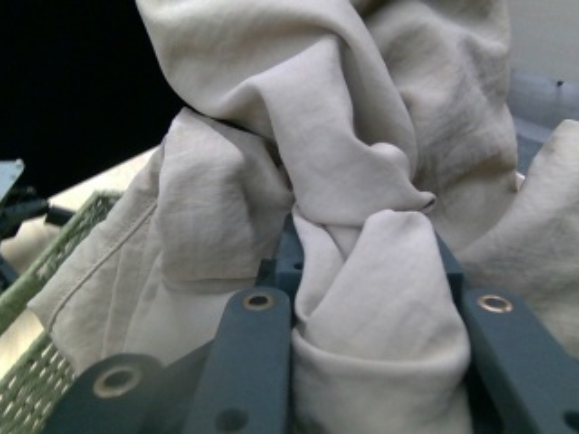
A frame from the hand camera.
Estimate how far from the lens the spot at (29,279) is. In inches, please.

11.0 in.

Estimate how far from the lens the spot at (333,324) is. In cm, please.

7.0 cm.

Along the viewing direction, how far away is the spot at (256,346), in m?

0.062 m.

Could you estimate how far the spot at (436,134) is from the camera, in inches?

4.7 in.

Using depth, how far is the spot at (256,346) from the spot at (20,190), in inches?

19.2 in.

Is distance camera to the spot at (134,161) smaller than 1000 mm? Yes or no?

Yes.

